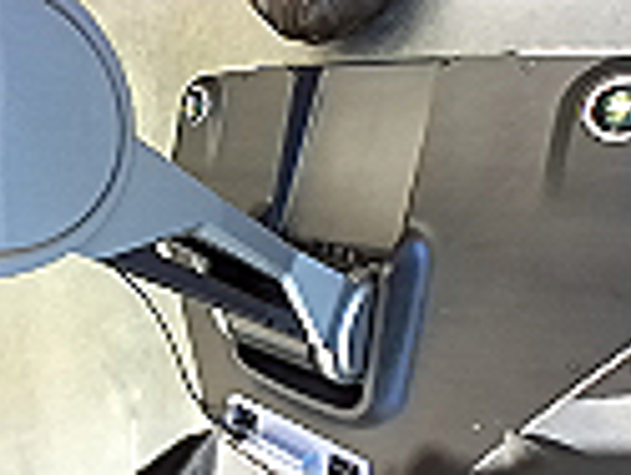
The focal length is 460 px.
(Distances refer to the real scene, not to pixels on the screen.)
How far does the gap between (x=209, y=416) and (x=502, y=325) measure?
427 millimetres

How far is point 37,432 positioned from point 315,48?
65.14 inches

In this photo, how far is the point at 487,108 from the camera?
457mm

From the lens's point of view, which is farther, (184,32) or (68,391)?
(68,391)

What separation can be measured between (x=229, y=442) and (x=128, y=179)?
459mm

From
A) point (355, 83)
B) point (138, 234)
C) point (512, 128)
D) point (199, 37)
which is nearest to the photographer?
point (138, 234)

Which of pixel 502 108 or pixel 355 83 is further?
pixel 355 83

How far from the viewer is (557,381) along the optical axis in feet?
1.36

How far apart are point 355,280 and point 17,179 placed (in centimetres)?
32.5

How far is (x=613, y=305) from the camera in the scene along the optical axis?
1.302ft

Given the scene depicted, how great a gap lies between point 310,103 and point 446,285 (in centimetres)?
30.7

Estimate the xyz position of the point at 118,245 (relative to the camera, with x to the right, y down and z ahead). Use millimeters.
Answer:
(-111, 4, 253)

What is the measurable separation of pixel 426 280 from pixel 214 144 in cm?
37.2

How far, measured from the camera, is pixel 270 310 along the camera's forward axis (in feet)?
1.48

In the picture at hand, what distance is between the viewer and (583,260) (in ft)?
1.34

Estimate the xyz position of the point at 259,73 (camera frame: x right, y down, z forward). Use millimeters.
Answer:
(-77, -226, 625)

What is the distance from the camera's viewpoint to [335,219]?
57.9cm

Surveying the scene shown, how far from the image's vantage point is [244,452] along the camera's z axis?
0.57 m

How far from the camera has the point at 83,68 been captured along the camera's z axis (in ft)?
0.70

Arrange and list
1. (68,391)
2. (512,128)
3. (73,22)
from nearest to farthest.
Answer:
1. (73,22)
2. (512,128)
3. (68,391)

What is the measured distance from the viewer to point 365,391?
47.8cm

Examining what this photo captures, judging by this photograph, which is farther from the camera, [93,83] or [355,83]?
[355,83]

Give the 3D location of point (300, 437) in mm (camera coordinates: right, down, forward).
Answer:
(-19, 244, 556)
